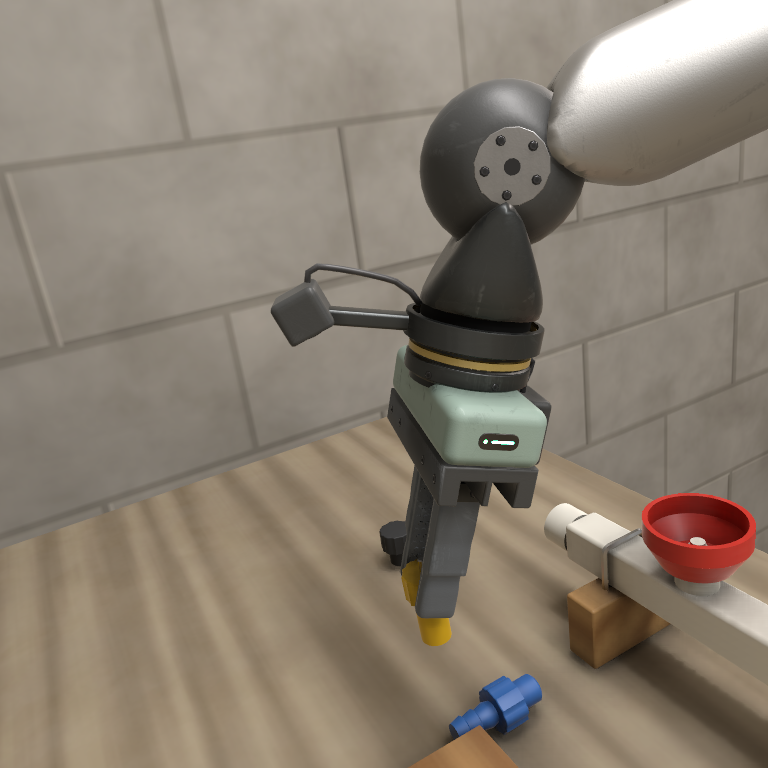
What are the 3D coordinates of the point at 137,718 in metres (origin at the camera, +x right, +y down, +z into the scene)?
(-0.164, 0.223, 0.459)

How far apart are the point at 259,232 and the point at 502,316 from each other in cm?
61.9

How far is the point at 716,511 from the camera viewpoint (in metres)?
0.404

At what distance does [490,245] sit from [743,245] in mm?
1238

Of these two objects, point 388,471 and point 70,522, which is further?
point 70,522

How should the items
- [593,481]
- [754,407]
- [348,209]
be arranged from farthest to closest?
[754,407], [348,209], [593,481]

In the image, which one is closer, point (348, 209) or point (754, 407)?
point (348, 209)

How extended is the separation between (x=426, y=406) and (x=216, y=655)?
29.2 centimetres

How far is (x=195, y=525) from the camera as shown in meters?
0.693

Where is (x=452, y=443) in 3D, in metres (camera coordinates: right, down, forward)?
(0.030, 0.026, 0.305)

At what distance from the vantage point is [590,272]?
45.61 inches

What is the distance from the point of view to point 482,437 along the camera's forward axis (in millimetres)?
305

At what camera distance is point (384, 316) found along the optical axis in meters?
0.336

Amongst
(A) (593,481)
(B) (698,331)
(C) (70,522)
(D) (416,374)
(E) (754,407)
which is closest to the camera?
(D) (416,374)

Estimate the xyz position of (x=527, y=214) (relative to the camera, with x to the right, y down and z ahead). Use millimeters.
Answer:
(62, -74, 300)

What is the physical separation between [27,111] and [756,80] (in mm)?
706

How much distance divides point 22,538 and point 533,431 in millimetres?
733

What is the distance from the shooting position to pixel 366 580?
567 millimetres

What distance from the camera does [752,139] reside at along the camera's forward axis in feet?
4.176

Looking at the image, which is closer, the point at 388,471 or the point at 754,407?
the point at 388,471

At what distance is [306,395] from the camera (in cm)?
95.8

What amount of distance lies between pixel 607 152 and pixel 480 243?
0.210 ft

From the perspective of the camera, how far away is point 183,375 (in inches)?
34.22
